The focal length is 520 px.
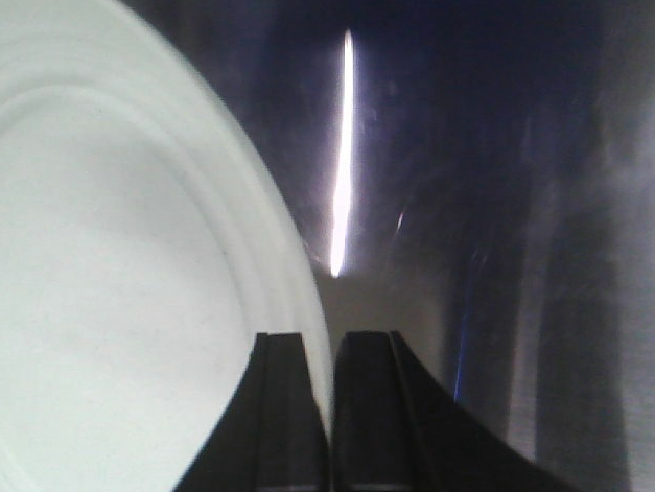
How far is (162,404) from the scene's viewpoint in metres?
0.15

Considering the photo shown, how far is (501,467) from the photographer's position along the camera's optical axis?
6.8 centimetres

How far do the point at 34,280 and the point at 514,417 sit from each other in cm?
19.5

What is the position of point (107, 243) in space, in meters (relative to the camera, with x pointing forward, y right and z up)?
(0.150, -0.064, 0.001)

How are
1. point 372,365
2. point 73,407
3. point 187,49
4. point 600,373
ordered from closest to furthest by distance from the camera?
1. point 372,365
2. point 73,407
3. point 600,373
4. point 187,49

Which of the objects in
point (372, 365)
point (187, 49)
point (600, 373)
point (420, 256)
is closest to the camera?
point (372, 365)

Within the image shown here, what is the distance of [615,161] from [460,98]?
0.07 m

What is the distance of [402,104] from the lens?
256mm

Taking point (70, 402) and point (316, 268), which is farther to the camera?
point (316, 268)

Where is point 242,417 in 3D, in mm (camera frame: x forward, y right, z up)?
(83, -13, -27)

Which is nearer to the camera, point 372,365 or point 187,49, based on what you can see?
point 372,365

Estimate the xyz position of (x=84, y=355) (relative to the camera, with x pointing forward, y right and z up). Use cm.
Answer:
(16.1, -7.5, -3.4)

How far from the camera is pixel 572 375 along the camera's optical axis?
218 mm

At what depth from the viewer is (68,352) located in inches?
6.43

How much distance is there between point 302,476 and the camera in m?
0.07

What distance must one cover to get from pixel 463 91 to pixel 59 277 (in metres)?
0.19

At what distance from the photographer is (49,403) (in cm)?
16.9

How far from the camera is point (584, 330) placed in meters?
0.21

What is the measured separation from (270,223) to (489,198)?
14.2 centimetres

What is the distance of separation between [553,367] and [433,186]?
0.10 meters

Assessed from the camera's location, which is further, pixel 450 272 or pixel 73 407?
pixel 450 272

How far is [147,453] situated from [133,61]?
0.11 m

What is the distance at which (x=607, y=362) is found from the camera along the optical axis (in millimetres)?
212
